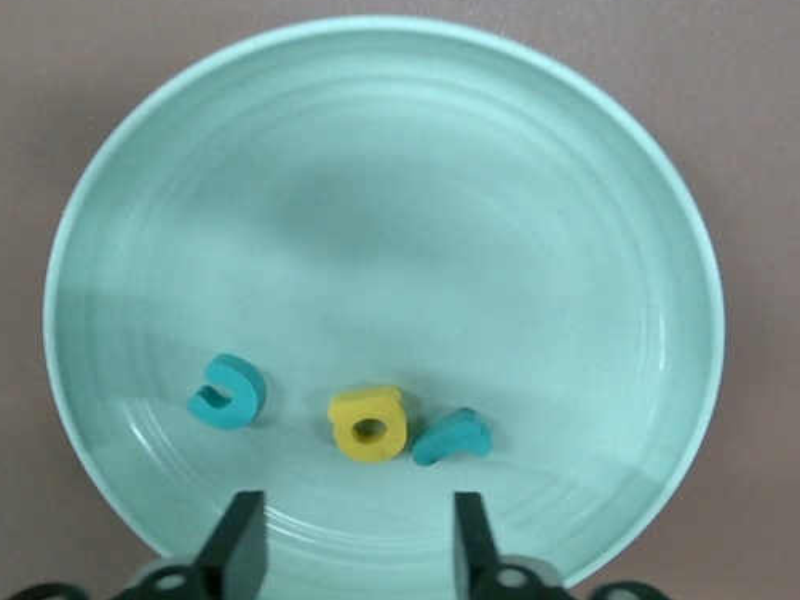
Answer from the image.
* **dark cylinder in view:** no
